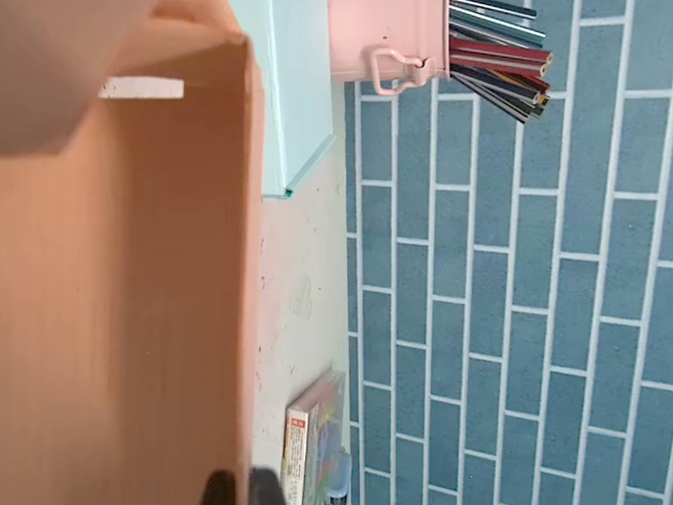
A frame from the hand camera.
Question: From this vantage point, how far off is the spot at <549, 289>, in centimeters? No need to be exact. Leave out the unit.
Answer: 65

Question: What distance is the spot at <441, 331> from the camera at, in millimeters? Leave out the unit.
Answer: 705

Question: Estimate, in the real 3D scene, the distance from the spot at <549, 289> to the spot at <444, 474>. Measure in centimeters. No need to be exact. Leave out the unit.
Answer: 28

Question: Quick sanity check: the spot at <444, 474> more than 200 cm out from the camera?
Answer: no

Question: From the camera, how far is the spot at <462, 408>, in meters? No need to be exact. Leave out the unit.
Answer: 0.73

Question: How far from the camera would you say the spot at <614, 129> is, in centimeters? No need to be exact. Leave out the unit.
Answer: 58

